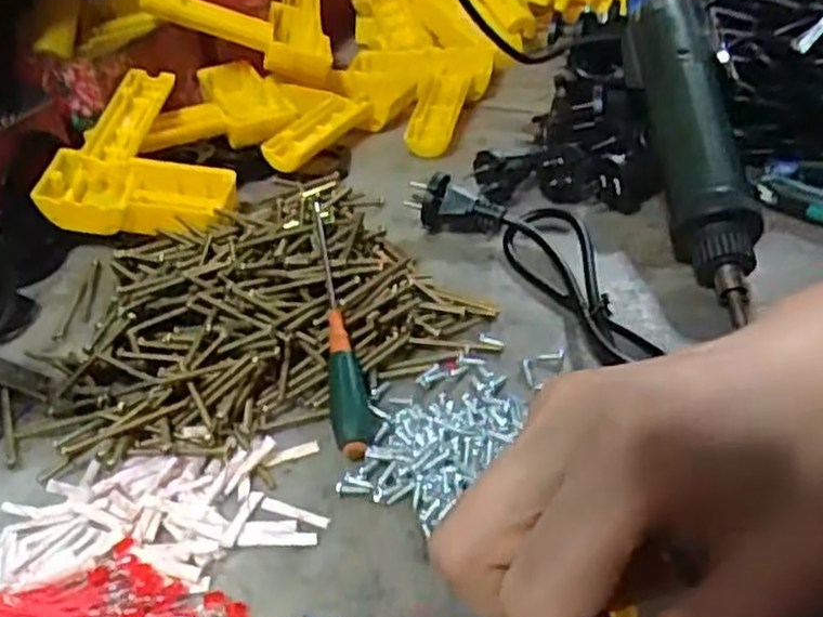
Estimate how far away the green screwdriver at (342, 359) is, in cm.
37.8
